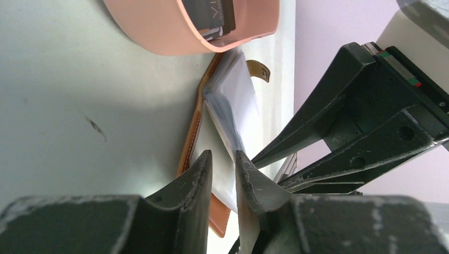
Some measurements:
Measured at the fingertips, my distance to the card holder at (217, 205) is 0.063 metres.
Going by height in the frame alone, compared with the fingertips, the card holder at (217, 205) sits lower.
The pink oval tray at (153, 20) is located 0.088 metres from the end effector's fingertips.
